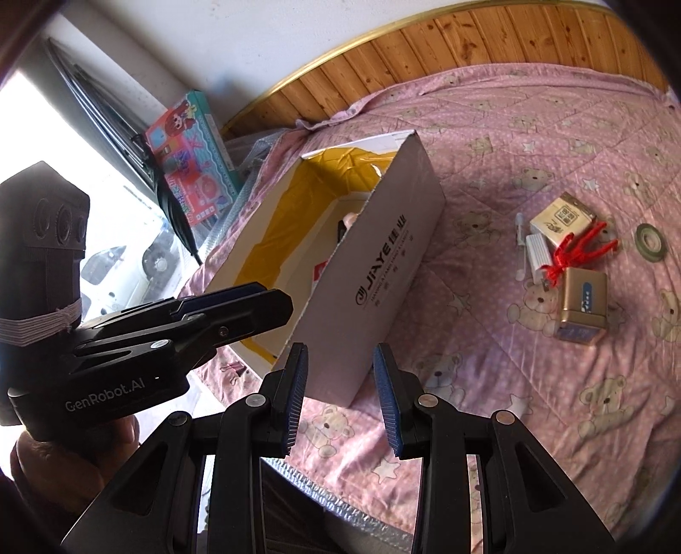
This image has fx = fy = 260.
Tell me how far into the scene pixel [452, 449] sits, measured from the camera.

2.2 inches.

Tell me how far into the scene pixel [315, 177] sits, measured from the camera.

17.3 inches.

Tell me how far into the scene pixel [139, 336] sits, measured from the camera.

3.1 inches.

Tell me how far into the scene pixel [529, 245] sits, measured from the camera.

8.3 inches.

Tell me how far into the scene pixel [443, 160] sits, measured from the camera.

15.1 inches.

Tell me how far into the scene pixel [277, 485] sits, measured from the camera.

9.9 inches.

